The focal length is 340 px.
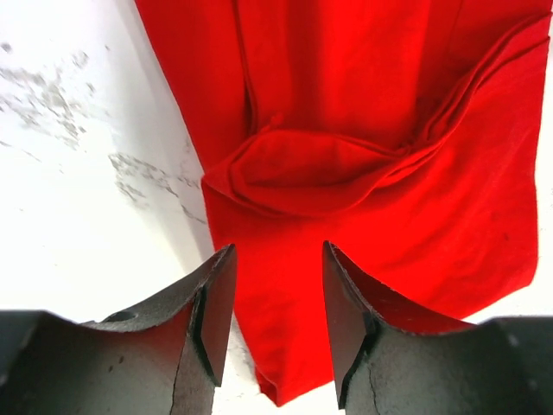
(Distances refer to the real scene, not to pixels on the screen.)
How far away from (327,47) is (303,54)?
11 mm

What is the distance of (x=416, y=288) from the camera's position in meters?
0.238

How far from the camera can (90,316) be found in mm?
186

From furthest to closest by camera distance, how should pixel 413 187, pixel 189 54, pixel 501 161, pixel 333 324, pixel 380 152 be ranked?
pixel 501 161
pixel 413 187
pixel 380 152
pixel 189 54
pixel 333 324

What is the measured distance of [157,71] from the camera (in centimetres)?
15.5

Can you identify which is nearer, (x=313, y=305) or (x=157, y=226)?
(x=157, y=226)

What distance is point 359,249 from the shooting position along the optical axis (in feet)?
0.689

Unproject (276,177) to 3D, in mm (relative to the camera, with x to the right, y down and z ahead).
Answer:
(-2, -15, 162)

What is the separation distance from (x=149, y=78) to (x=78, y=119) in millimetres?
37

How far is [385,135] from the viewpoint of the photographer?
0.596 feet

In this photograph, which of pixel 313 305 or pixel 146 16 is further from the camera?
pixel 313 305

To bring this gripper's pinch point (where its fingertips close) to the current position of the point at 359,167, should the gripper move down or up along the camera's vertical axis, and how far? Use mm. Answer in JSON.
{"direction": "up", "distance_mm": 40}

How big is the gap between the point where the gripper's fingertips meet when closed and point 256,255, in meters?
0.041

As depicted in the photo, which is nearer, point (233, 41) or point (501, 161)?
point (233, 41)

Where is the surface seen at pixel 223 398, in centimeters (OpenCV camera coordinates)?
(-4.2, 13.7, 24.3)

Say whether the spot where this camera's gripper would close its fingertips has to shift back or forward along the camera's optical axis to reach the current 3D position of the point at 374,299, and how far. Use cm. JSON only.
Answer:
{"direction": "back", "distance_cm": 6.2}

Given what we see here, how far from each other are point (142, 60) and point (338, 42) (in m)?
0.090

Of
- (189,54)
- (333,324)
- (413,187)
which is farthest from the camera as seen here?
(413,187)

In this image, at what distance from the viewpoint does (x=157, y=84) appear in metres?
0.157

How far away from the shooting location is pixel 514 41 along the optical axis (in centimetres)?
19.3

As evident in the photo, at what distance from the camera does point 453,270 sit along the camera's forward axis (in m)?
0.245

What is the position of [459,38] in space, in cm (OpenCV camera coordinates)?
(10.0, -9.6, 18.8)

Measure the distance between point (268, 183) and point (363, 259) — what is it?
0.090m

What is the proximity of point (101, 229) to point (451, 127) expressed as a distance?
193mm

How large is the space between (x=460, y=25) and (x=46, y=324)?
0.227 meters

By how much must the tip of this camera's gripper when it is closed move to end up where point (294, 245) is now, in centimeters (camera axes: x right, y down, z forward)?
(0.9, 0.3, 4.5)

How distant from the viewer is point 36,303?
0.570ft
